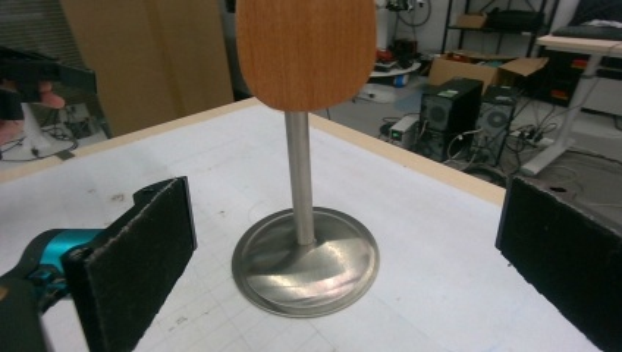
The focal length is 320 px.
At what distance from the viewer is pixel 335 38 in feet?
0.552

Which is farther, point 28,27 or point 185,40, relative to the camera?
point 28,27

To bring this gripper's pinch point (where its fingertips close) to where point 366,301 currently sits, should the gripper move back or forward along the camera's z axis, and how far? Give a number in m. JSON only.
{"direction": "forward", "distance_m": 0.161}

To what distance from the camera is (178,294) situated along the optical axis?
28.9cm

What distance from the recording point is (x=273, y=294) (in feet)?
0.914

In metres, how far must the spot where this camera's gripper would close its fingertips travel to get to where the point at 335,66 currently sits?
0.092

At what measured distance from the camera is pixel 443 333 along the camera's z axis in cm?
24.6

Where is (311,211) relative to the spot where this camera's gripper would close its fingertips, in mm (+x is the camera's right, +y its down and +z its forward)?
(-8, 27, 182)

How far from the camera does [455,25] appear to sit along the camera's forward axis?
8.737ft

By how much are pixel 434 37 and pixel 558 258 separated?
3425mm

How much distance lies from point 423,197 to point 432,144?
137.0cm

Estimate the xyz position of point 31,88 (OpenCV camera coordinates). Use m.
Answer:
(-0.297, -0.093, 0.337)

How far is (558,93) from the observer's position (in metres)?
2.219

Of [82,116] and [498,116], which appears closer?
[498,116]

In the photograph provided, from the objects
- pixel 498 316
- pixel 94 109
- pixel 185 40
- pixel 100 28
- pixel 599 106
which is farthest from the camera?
pixel 94 109

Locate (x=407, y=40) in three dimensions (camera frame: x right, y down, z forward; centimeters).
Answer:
(91.5, -128.6, 301.7)

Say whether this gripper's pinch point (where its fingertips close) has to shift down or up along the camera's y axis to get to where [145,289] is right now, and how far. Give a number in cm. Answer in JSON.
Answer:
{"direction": "down", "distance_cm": 1.8}

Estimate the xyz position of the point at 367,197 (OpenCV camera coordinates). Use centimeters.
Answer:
(7.2, 2.7, 40.3)

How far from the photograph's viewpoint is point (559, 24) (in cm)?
228.4

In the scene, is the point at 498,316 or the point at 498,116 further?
the point at 498,116

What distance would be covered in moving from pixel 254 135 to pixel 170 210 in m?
0.513

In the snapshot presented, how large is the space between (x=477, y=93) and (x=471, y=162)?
0.362 m

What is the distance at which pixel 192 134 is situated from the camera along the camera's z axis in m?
0.603

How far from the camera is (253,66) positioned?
0.545 feet

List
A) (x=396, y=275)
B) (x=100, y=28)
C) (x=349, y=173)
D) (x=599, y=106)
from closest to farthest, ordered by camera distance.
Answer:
(x=396, y=275)
(x=349, y=173)
(x=599, y=106)
(x=100, y=28)

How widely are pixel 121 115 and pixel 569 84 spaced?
2863 millimetres

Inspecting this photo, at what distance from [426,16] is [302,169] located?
3.306 m
